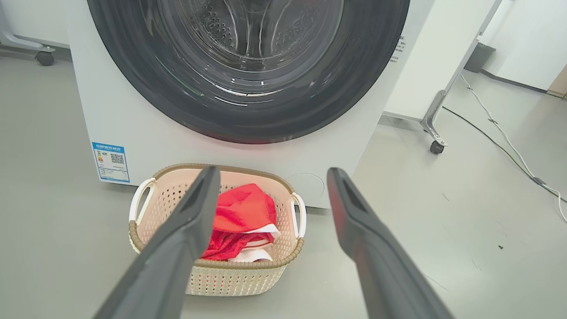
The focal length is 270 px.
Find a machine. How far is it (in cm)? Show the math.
Pixel: (245, 35)
Edge pixels: (75, 72), (399, 72)
Apparent size = 399 - 75 = 324 px
Real size ≈ 59.8 cm
Distance = focal length * real size / apparent size = 270 * 59.8 / 324 = 49.8 cm
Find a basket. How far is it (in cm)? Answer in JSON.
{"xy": [220, 278], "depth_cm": 43.2}
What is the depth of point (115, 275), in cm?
45.2
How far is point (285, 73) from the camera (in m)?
0.504
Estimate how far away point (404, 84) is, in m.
1.142
